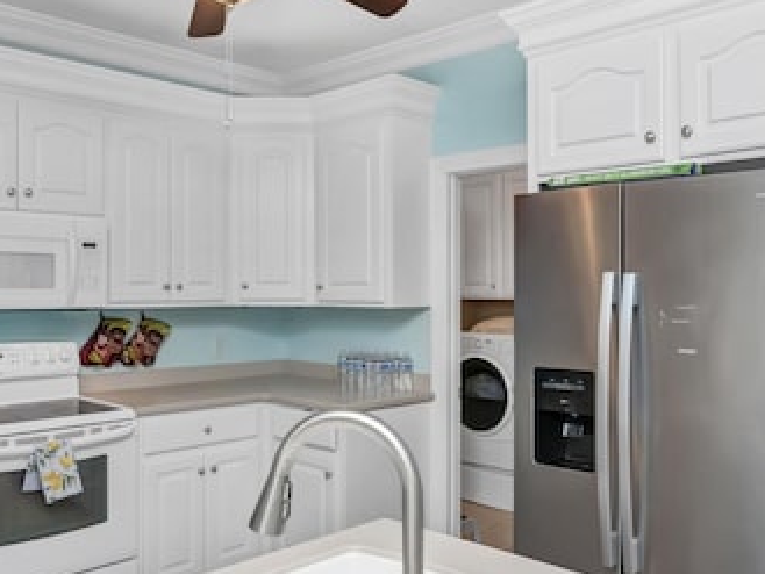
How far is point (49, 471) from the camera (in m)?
2.82
